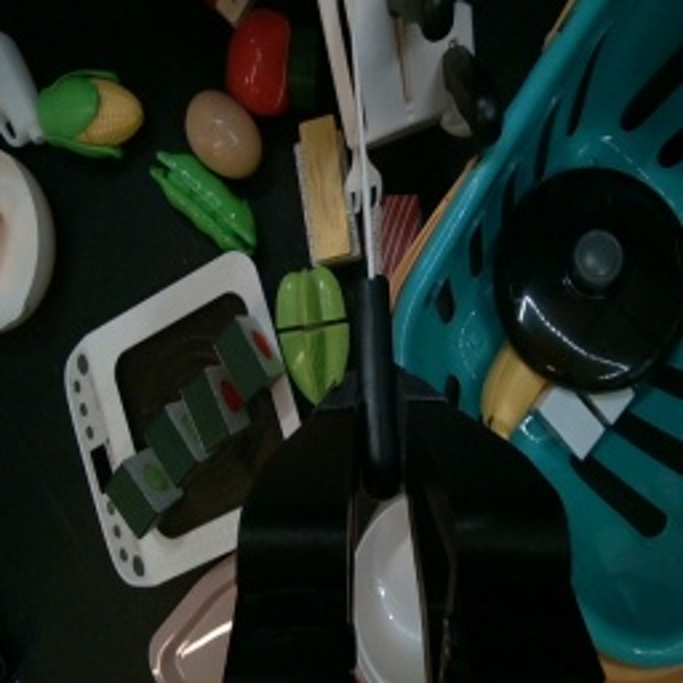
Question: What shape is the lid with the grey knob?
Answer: Round

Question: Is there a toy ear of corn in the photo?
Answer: Yes, there is

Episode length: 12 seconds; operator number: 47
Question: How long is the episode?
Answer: 12 seconds

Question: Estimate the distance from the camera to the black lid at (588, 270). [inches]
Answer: 9.7

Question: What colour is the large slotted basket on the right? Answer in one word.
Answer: Teal

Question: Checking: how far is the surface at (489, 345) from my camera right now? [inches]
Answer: 12.0

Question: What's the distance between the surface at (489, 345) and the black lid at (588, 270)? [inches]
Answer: 3.1

